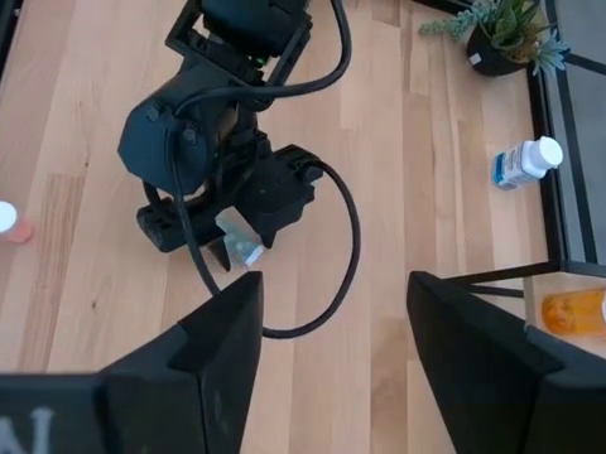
the surface at 450,107 distance from lens	60.9 centimetres
farthest of the surface at 15,264 and the surface at 480,63	the surface at 480,63
larger camera distance the surface at 254,51 or the surface at 568,126	the surface at 568,126
